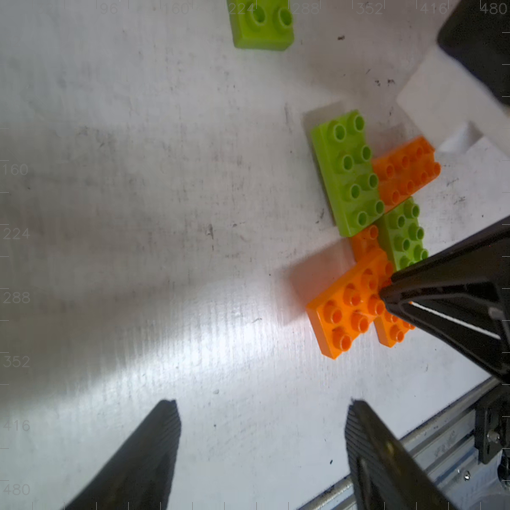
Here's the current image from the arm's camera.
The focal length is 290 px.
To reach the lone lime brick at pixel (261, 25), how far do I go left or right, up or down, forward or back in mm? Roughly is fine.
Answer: 0 millimeters to the left, then 118 millimeters up, then 105 millimeters forward
